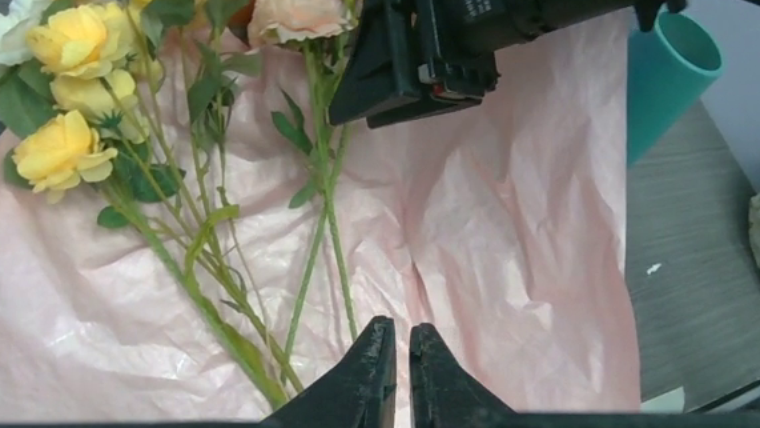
How far to the left or right of where the gripper is pointing is the pink paper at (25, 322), in metres? Reply in plain English.
Measured left/right from the fingertips, the pink paper sits 0.240 metres to the left.

If the hand keeps moving straight where it points, how far until the fingertips are level with the pink paper, in metres? Reply in plain English.
The pink paper lies ahead of the gripper tips, along the gripper axis, by 0.124 metres.

